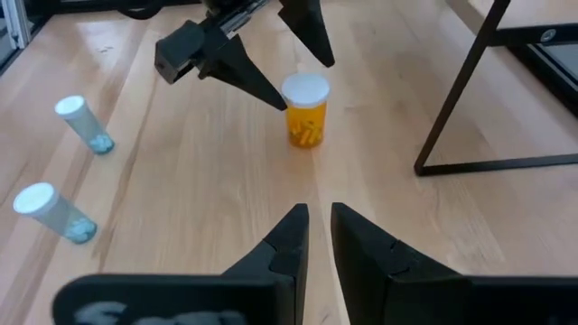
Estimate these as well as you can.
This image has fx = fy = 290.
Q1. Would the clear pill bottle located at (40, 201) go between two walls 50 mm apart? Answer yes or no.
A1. yes

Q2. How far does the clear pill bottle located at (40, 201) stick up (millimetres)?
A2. Its top is 62 mm up.

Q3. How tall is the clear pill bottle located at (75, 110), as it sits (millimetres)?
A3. It's 62 mm tall.

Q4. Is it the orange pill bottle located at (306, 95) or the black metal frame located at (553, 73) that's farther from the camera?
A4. Probably the black metal frame.

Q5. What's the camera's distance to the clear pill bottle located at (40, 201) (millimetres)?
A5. About 210 mm from the camera.

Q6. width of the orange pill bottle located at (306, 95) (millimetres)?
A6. I'd estimate 37 mm.

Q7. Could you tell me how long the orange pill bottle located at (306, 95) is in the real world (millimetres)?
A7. It comes to about 74 mm.

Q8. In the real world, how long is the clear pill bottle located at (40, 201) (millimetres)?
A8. Looks like 64 mm.

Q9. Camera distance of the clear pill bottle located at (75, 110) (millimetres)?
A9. The camera is 270 mm from the clear pill bottle located at (75, 110).

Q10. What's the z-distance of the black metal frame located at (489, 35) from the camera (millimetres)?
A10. Roughly 173 mm.

